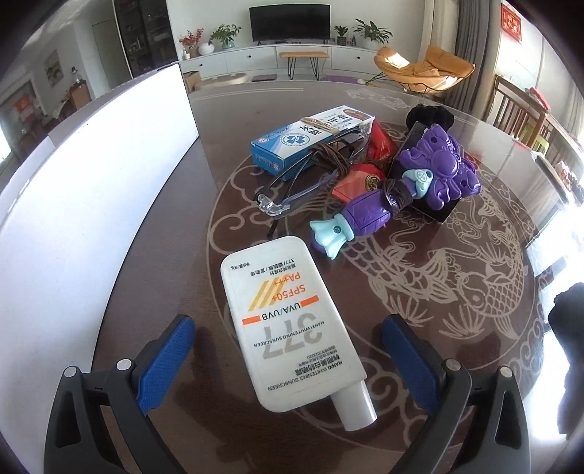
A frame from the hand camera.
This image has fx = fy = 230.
Q: what depth is the spot at column 273, row 209 at
1: 5.5 cm 2: 11.1 cm 3: 2.7 cm
A: 2
Q: How much distance separates the camera from the spot at column 274, row 138?
1: 16.2 cm 2: 63.1 cm 3: 32.0 cm 4: 8.2 cm
A: 1
Q: What's the distance to the spot at column 369, row 421 from the camera position?
1: 7.6 cm 2: 13.2 cm 3: 22.8 cm 4: 4.4 cm
A: 1
Q: Next: the spot at column 252, row 148 or the spot at column 423, row 345, which is closer to the camera?
1: the spot at column 423, row 345 2: the spot at column 252, row 148
A: 1
Q: Distance of the spot at column 221, row 256 from the lens?
1: 13.3 cm 2: 7.8 cm
A: 1
Q: camera to the spot at column 388, row 264 distance pls
1: 21.7 cm 2: 13.2 cm
A: 2
Q: Compute the norm of the vector from the spot at column 388, row 264 to the spot at column 252, row 148.
1: 7.1 cm 2: 3.7 cm 3: 13.4 cm 4: 25.2 cm
A: 3
